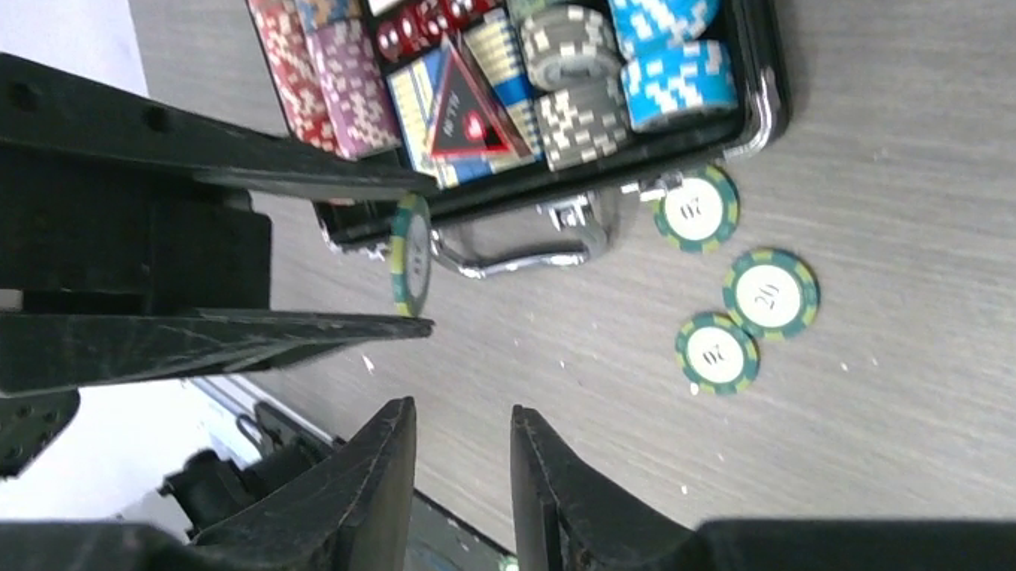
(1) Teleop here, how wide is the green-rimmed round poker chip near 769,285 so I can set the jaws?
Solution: 3.8 cm
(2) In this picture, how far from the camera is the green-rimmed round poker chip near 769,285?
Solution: 27.3 cm
